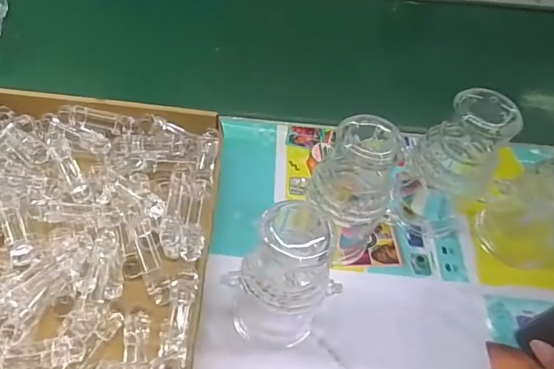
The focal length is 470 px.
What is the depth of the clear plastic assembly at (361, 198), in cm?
43.8
